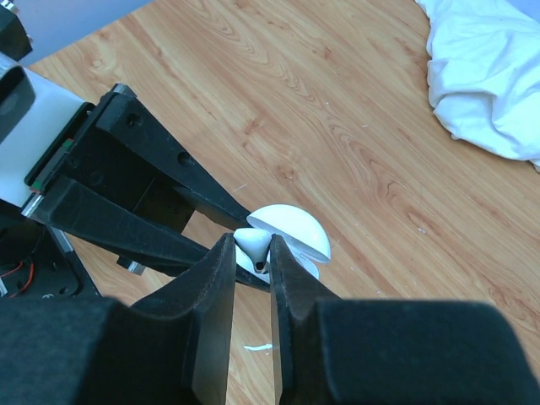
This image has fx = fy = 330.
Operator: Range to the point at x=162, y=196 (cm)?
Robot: About 20.1 cm
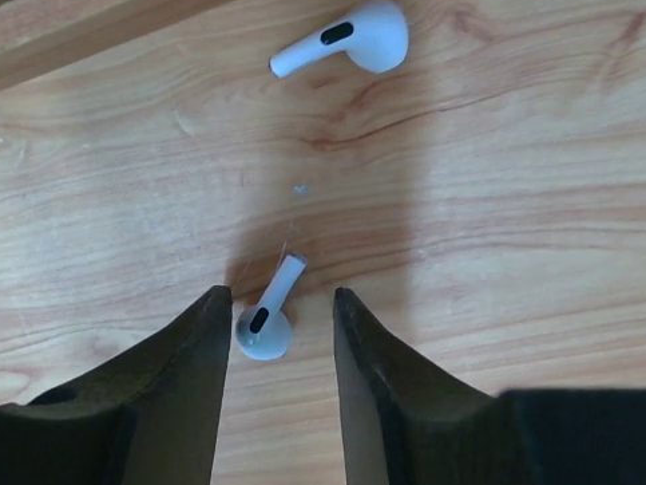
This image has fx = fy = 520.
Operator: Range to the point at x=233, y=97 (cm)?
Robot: About 13.4 cm
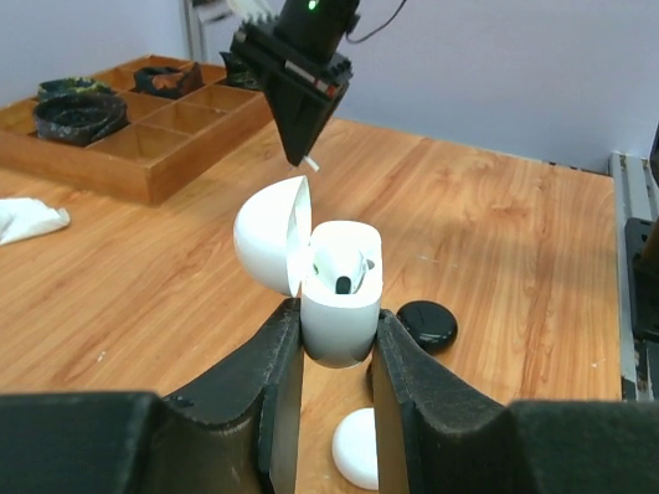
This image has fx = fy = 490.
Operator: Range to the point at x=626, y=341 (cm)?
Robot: About 38.5 cm
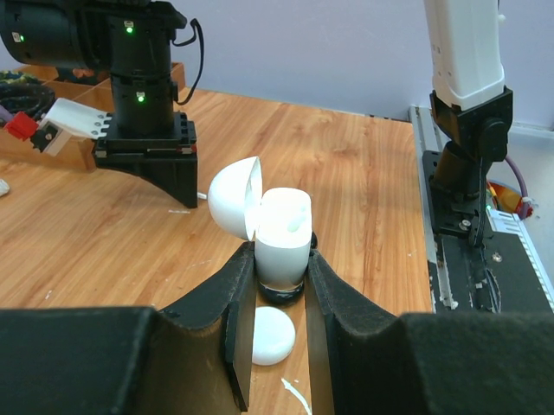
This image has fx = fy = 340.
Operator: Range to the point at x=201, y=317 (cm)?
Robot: About 7.1 cm
